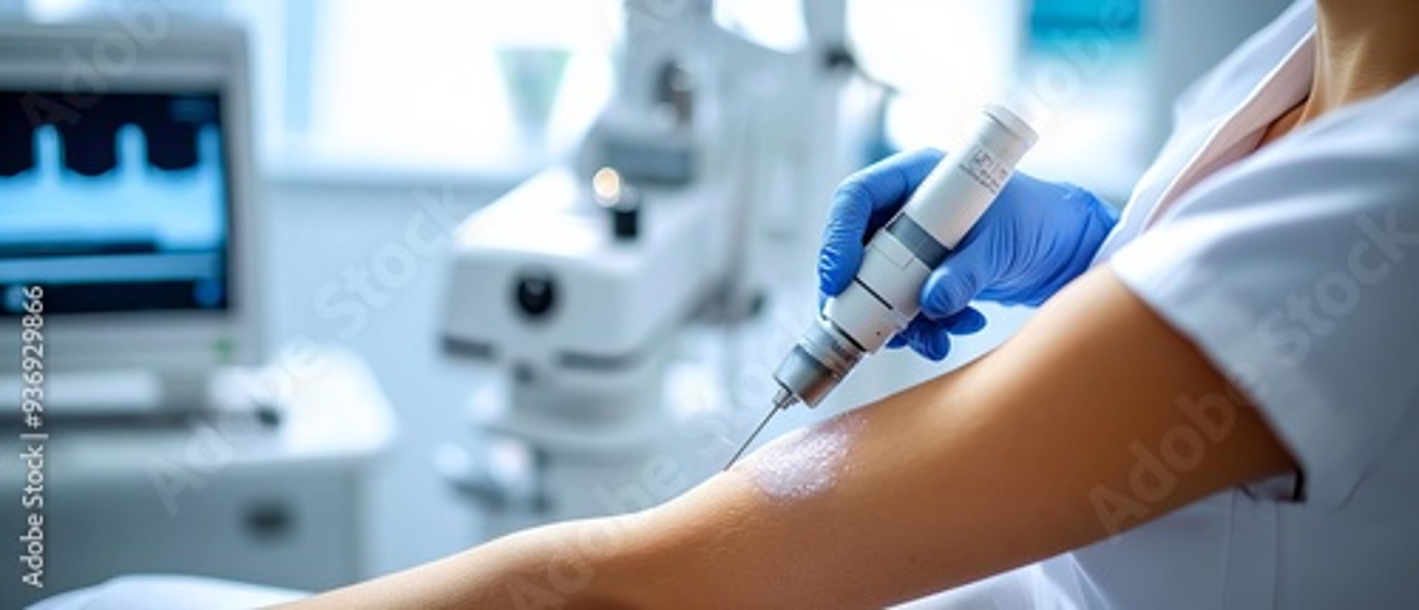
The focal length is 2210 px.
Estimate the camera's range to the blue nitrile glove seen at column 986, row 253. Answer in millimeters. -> 1011
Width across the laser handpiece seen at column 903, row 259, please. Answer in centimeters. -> 3.0
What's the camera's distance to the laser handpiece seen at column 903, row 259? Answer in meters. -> 0.977
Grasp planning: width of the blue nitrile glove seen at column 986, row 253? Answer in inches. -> 3.4
